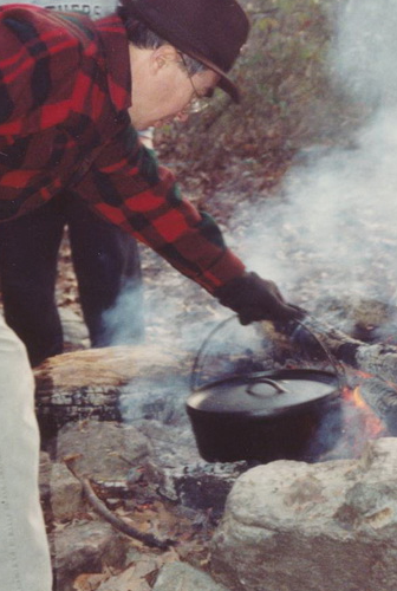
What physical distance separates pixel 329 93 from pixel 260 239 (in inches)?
98.6

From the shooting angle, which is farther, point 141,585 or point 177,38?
point 141,585

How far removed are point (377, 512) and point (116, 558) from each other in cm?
115

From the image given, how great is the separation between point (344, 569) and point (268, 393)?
0.74m

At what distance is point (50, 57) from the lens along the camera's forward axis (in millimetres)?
2919

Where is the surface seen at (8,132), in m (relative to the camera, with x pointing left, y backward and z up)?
(0.59, -2.97, 0.51)

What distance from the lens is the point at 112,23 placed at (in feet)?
10.3

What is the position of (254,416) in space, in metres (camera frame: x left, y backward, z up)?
(-0.22, -3.79, -0.48)

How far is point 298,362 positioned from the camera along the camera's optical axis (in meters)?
4.73

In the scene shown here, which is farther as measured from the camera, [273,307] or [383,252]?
[383,252]

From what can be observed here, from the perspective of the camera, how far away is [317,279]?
713cm

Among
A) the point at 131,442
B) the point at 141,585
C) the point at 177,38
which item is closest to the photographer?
the point at 177,38

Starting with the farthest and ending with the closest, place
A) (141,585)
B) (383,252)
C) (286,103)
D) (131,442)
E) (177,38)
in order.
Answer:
(286,103), (383,252), (131,442), (141,585), (177,38)

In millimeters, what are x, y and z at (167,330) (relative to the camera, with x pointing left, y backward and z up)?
(215, -6601, -237)

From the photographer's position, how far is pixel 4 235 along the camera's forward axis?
15.6 feet

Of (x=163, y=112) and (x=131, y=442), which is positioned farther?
(x=131, y=442)

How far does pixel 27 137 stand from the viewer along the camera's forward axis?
303 cm

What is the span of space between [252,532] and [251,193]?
5731mm

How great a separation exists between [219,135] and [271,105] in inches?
24.8

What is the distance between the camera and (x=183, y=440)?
15.2 ft

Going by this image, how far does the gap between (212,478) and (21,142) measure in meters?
1.86

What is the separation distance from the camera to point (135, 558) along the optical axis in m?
4.00

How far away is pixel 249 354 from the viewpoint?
4843 mm
